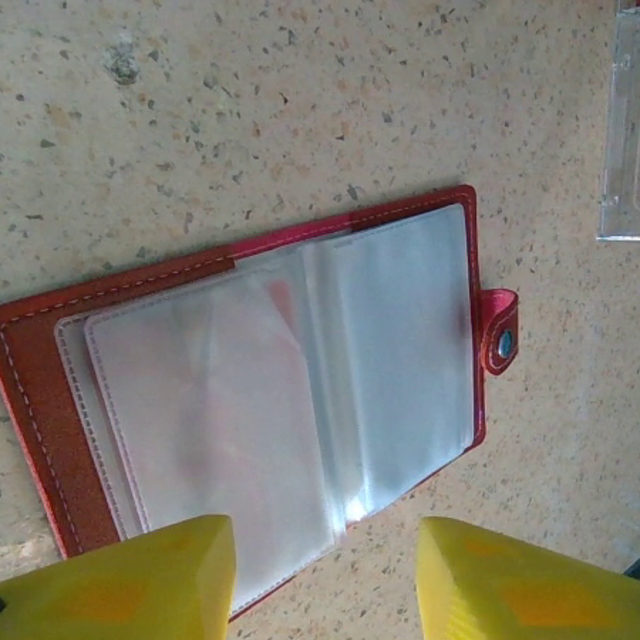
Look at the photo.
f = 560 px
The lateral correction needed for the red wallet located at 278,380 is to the left.
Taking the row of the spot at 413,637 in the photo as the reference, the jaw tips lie above it.
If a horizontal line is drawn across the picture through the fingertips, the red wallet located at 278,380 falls above it.
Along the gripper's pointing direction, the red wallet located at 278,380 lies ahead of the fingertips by 6.3 centimeters.
